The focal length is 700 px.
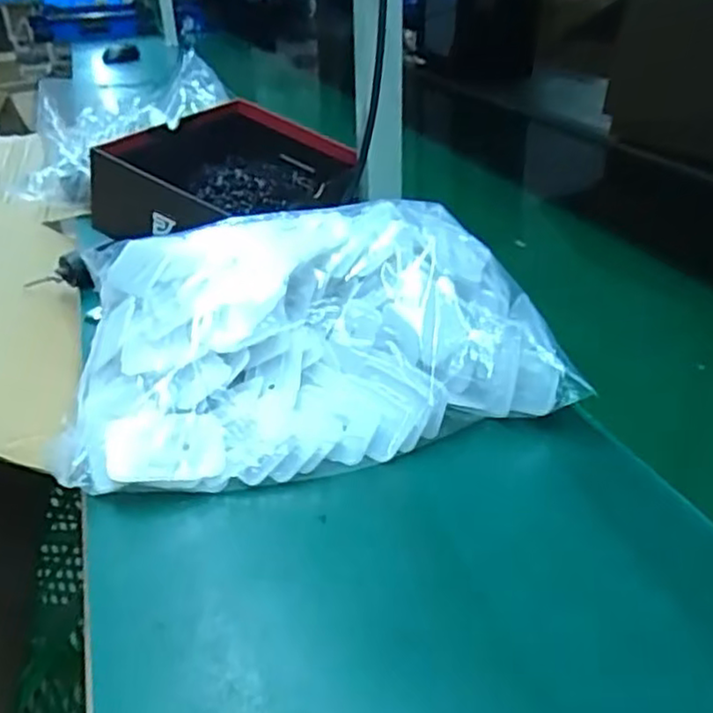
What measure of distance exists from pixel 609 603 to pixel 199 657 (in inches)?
8.36

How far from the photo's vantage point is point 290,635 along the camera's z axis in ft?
1.172

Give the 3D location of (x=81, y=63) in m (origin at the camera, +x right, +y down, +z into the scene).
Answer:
(-0.880, -0.936, 2.236)

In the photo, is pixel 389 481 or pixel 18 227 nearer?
pixel 389 481

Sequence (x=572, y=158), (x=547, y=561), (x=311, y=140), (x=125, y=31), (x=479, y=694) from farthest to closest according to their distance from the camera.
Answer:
1. (x=125, y=31)
2. (x=572, y=158)
3. (x=311, y=140)
4. (x=547, y=561)
5. (x=479, y=694)

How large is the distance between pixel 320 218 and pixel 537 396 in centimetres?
22.1

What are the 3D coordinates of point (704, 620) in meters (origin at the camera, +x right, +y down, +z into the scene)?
(0.175, 0.133, 0.352)

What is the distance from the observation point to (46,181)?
0.882 metres

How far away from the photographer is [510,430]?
1.615ft

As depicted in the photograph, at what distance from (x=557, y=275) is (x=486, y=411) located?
39.3 centimetres

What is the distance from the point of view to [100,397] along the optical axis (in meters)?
0.463

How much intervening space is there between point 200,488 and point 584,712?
0.816 feet

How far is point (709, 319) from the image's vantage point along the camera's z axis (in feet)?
2.561

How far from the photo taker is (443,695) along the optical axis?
0.326 metres

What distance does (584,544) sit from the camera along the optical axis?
0.403 m

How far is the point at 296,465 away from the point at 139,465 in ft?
0.320

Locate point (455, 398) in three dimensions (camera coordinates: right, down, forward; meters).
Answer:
(0.070, 0.029, 0.492)

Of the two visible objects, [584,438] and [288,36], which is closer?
[584,438]

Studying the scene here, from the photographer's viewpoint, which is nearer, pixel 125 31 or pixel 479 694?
pixel 479 694

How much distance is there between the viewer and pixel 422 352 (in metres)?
0.486

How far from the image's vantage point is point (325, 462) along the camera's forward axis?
0.462 meters

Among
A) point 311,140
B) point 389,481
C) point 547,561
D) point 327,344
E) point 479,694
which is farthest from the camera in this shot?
point 311,140

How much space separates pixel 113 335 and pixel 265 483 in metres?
0.174
